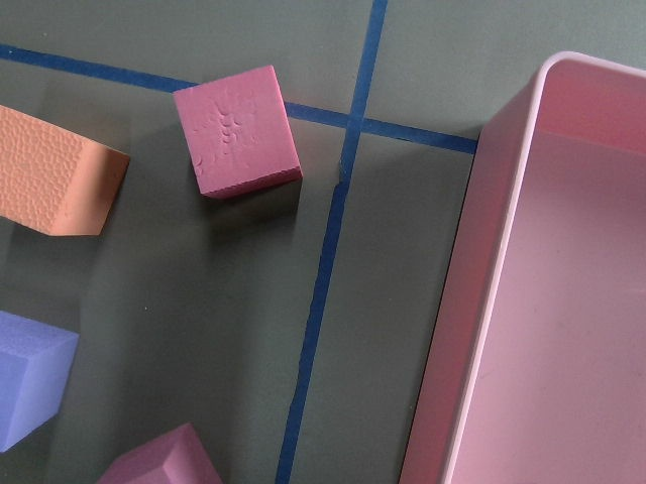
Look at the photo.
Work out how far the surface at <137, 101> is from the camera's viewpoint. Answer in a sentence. Its depth is about 32.6 centimeters.
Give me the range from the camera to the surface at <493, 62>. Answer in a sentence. It's about 32.7 centimeters away.
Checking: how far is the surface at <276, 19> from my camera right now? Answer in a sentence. It's roughly 32.5 centimeters from the lens.
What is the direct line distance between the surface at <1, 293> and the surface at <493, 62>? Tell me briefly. Roughly 38.3 centimeters.
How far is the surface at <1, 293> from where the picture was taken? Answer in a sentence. It's roughly 32.9 centimeters from the lens.
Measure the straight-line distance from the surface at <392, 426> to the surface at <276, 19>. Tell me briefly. About 29.9 centimeters, straight-line.
